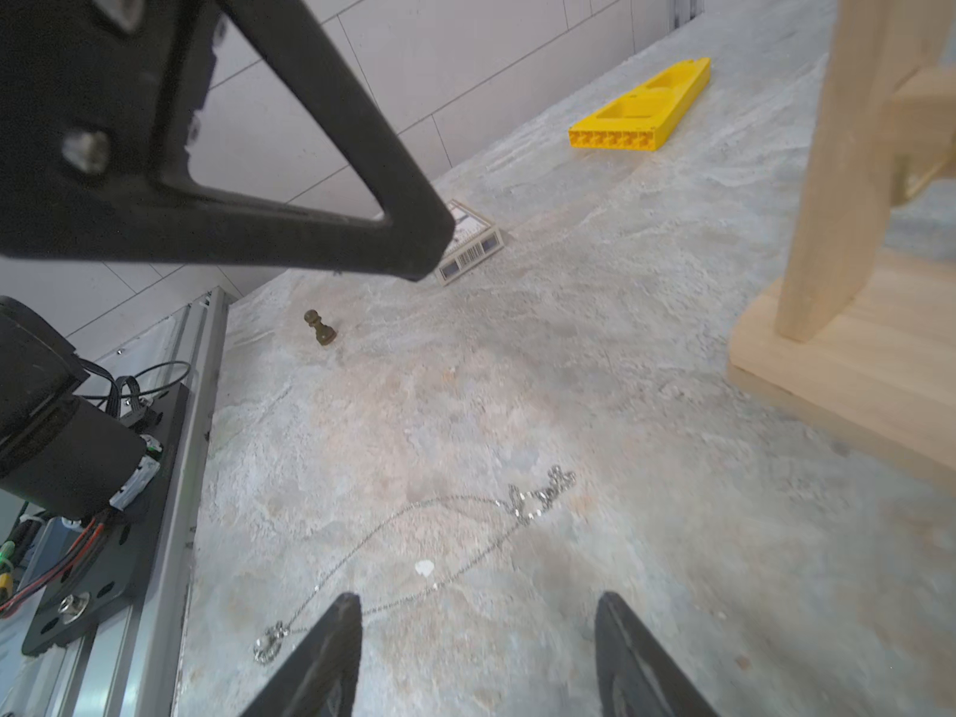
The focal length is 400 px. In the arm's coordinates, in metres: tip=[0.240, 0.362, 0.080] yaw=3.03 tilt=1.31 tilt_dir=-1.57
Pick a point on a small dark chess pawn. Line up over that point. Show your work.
Small dark chess pawn: at (323, 332)
Going straight down, the gripper lands at: (544, 682)
Gap right in the picture ≈ -0.161 m
Gap up in the picture ≈ 0.239 m
Picture right, in the arm's axes = (cos(yaw), sin(yaw)) = (cos(3.03), sin(3.03)) = (-0.994, 0.111)
Picture up, in the arm's axes = (-sin(yaw), cos(yaw)) = (-0.111, -0.994)
Move = gap right × picture right + gap up × picture up = -0.161 × (-0.994, 0.111) + 0.239 × (-0.111, -0.994) = (0.134, -0.255) m
New position = tip + move = (0.240, 0.362) + (0.134, -0.255) = (0.374, 0.107) m
Length of the move = √(0.134² + (-0.255)²) = 0.288 m
Lined up to begin with (within 0.02 m)? 0.288 ≥ 0.02, so no
